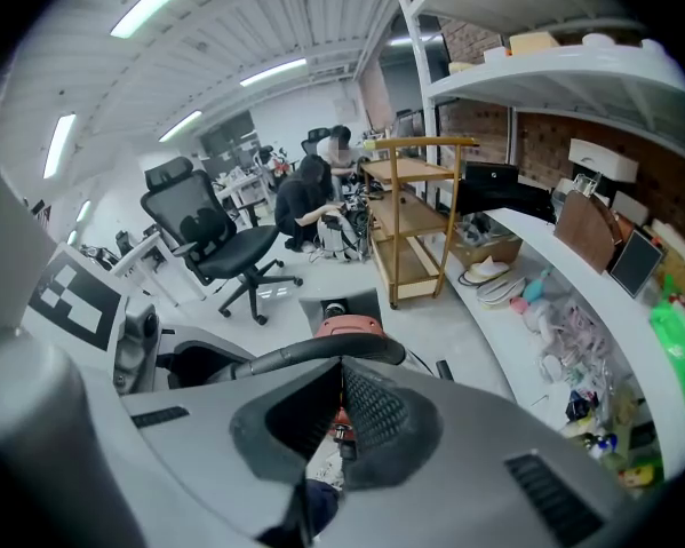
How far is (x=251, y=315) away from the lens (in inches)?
43.93

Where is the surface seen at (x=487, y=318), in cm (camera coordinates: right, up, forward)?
(58.9, -18.1, 56.7)

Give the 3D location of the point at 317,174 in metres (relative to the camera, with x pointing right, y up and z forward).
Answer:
(-0.193, 0.761, 1.207)

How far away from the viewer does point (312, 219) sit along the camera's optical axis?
1.31 metres

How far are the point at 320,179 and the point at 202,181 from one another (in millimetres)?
868

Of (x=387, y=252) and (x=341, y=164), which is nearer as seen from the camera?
(x=387, y=252)

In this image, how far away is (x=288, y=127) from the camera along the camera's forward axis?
3.40 meters

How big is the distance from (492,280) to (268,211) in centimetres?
331.0

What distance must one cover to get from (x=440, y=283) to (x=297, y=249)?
128.8cm

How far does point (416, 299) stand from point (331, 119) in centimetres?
463.3

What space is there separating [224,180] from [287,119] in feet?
9.04

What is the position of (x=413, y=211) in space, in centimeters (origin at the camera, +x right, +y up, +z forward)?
(35.9, 31.9, 81.0)

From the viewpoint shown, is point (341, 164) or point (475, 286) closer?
point (475, 286)

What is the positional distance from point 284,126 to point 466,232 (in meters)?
4.79

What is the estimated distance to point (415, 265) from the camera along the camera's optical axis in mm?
1070

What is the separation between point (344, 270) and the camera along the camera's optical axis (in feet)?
4.16

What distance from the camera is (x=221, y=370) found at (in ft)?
0.44

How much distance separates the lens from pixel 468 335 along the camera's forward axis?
27.23 inches

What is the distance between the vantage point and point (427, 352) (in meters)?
0.69

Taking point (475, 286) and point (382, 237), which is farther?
point (382, 237)

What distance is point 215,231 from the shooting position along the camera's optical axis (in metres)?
1.02

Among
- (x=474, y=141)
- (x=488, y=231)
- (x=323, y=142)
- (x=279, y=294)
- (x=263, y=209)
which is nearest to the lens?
(x=474, y=141)

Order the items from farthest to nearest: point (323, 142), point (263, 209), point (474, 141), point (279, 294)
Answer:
point (263, 209)
point (323, 142)
point (279, 294)
point (474, 141)
